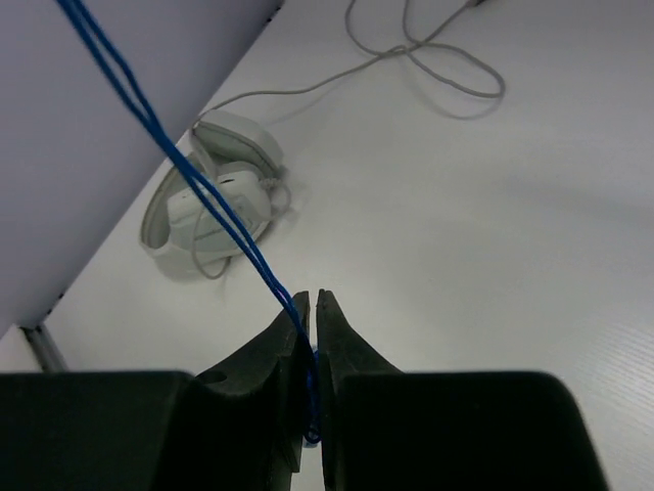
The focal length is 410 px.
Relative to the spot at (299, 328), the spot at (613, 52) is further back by 24.0 cm.
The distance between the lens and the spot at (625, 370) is 24.2 cm.
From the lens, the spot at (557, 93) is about 35.3 cm away.
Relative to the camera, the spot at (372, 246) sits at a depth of 37.6 cm.
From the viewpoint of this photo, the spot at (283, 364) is 8.2 cm away.
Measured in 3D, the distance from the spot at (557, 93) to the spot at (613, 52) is 5.5 cm.
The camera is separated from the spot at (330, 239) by 40.3 cm.
